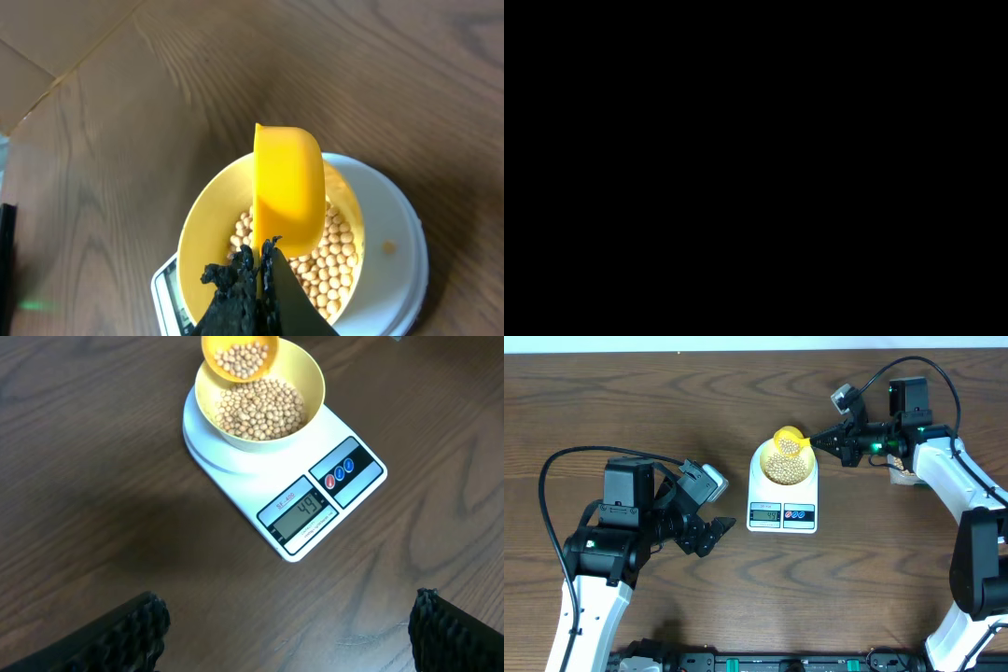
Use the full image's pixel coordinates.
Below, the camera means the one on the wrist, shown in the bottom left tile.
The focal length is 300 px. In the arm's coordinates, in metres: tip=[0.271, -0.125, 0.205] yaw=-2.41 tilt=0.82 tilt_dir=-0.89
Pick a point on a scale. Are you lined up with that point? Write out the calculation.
Scale: pixel (270, 489)
Spot straight below the gripper: (278, 616)
Gap right in the image ~ -0.012 m
Gap up in the image ~ 0.123 m
Image right, in the arm's axes = (cos(yaw), sin(yaw)) = (cos(-2.41), sin(-2.41)) = (-0.744, -0.668)
Image up, in the arm's axes = (-sin(yaw), cos(yaw)) = (0.668, -0.744)
Move = gap right * image right + gap up * image up = -0.012 * (-0.744, -0.668) + 0.123 * (0.668, -0.744) = (0.091, -0.083) m
Goal = tip + move = (0.271, -0.125) + (0.091, -0.083) = (0.362, -0.208) m
Length of the move = sqrt(0.091**2 + (-0.083)**2) = 0.123 m
Lined up (within 0.02 m)? 0.123 >= 0.02, so no
